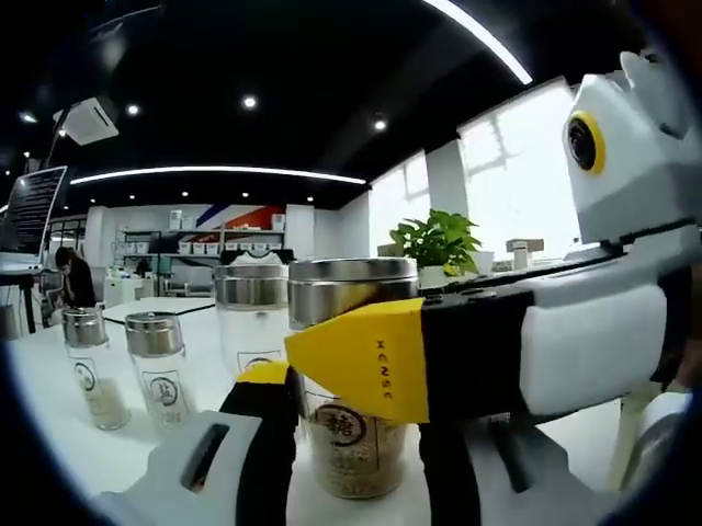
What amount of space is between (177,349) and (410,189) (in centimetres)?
366.6

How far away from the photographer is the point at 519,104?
1616 millimetres

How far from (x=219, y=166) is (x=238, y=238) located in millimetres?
1856

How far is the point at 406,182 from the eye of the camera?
11.623ft

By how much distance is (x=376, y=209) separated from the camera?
4.313 m

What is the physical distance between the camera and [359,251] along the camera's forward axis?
15.961 ft

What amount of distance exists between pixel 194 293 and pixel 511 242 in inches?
182.49

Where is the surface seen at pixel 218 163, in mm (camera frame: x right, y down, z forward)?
(-2625, -1825, 3489)

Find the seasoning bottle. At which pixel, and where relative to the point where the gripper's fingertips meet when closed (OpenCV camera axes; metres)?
(352, 449), offset (0.000, 0.029, -0.052)

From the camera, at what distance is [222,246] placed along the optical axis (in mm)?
4299

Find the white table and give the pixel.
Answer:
(44, 406)

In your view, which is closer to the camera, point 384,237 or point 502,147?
point 502,147

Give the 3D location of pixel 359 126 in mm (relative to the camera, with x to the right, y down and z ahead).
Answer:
(15, -1941, 2937)

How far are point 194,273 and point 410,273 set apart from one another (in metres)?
5.131

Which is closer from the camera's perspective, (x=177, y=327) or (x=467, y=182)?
(x=177, y=327)

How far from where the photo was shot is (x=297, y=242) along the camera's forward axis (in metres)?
5.121

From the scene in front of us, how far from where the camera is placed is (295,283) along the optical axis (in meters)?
0.080

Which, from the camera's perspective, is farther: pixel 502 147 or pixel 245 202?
pixel 245 202

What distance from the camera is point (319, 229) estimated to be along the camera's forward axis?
17.911ft
